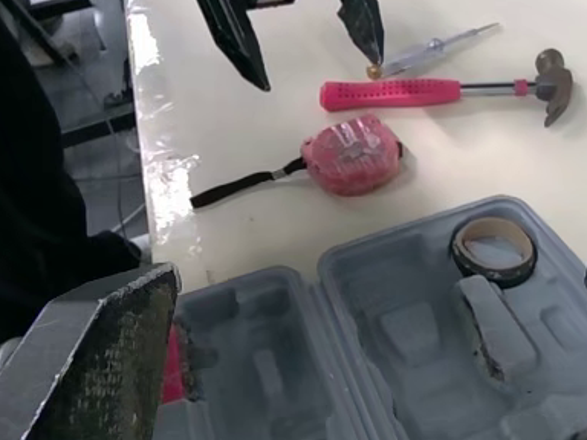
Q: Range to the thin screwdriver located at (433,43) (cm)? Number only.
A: 47.9
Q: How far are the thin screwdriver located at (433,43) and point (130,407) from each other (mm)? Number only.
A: 453
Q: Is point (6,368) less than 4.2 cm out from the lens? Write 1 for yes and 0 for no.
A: 0
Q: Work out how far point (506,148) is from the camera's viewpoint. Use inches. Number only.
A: 15.2
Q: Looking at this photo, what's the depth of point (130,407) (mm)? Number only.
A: 79
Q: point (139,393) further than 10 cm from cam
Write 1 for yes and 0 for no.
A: 0
